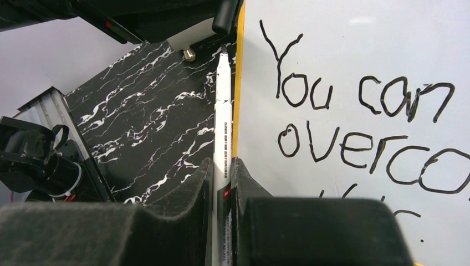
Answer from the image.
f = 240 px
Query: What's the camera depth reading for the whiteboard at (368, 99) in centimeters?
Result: about 20.6 cm
